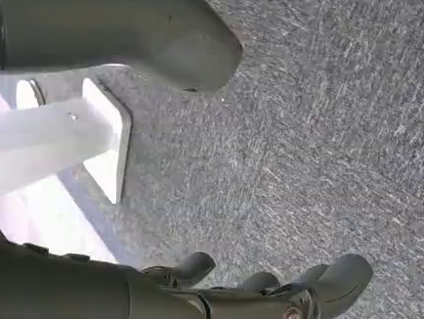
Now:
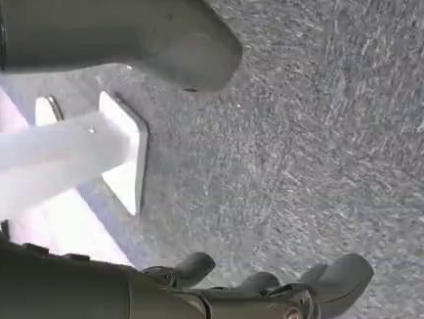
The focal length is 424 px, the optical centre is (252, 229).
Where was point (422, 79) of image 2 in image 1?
[401, 85]
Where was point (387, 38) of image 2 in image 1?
[369, 42]
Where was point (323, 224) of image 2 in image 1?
[301, 221]
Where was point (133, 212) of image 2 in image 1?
[114, 201]
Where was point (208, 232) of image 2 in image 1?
[188, 224]
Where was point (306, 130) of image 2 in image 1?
[287, 128]
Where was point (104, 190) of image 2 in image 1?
[85, 177]
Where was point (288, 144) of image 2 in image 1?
[270, 140]
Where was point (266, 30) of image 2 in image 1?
[252, 27]
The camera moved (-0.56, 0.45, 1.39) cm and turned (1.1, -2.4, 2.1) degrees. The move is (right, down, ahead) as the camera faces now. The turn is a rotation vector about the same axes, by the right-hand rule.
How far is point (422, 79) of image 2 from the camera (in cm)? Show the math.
In image 1: (401, 85)
Lens distortion: small
Corrected for the turn = (401, 85) rotated by (-1.1, 2.4, -2.1) degrees = (415, 86)
Parallax in x = 415 - 422 = -7 px, too small to triangulate
Depth ≈ 59.9 cm
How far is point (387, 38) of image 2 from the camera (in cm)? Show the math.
In image 1: (369, 42)
Lens distortion: small
Corrected for the turn = (369, 42) rotated by (-1.1, 2.4, -2.1) degrees = (380, 45)
Parallax in x = 380 - 387 = -7 px, too small to triangulate
Depth ≈ 62.0 cm
